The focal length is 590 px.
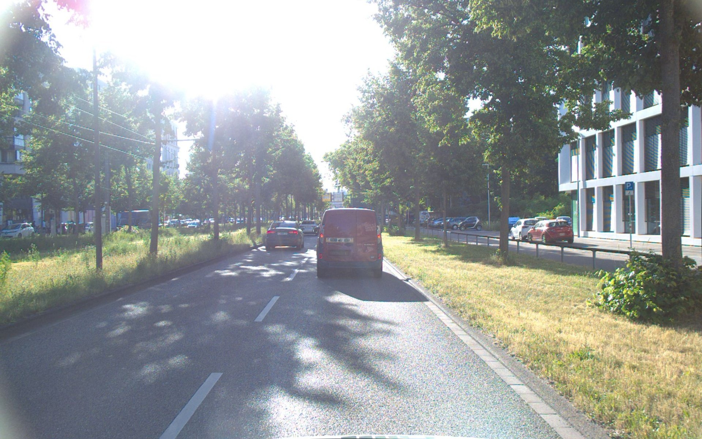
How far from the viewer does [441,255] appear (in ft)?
73.4

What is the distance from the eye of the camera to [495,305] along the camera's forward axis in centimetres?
973

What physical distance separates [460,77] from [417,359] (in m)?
11.9

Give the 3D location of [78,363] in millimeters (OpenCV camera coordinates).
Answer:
(-2919, 1473, 6197)

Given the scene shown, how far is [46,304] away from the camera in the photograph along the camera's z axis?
9.04 metres

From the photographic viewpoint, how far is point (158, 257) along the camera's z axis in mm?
15696

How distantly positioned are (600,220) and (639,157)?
6481 millimetres

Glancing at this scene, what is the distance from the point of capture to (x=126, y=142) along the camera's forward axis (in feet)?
151

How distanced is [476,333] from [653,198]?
29513 mm

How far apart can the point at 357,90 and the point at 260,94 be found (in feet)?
37.1

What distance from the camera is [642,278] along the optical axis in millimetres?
8570

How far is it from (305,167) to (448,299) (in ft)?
151

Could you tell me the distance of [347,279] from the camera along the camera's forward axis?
1499 cm

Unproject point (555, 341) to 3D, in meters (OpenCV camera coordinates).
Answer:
(2.35, 1.41, 6.97)

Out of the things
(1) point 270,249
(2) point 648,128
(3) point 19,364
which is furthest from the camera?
(2) point 648,128

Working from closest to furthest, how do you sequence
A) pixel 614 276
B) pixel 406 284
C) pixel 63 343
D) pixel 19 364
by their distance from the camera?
1. pixel 19 364
2. pixel 63 343
3. pixel 614 276
4. pixel 406 284

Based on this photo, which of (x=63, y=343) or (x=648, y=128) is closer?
(x=63, y=343)

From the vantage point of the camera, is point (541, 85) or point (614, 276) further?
point (541, 85)

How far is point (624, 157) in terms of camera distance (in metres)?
36.8

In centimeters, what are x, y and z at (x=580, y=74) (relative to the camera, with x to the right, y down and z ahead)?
(418, -253, 1106)

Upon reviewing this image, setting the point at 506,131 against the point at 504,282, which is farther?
the point at 506,131

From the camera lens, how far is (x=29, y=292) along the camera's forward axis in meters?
9.62

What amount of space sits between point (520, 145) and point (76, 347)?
1214cm
